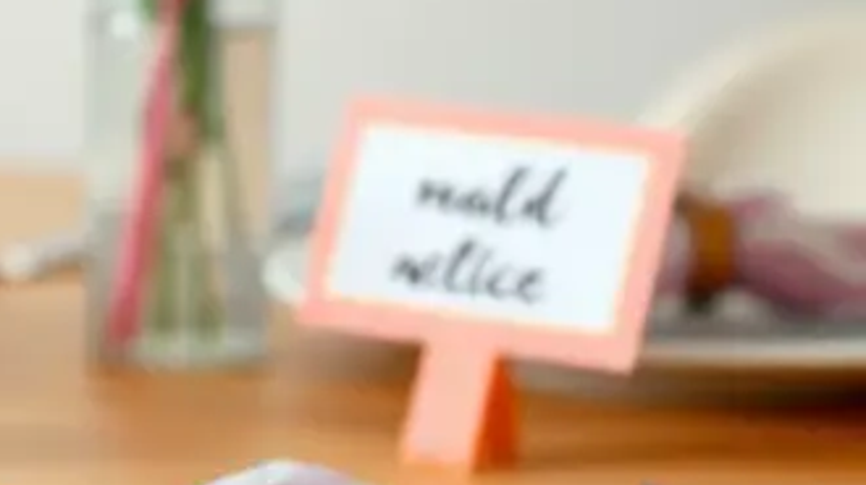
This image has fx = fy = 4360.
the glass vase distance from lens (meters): 1.28
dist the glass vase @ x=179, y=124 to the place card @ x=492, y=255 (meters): 0.15
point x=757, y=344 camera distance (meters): 1.20
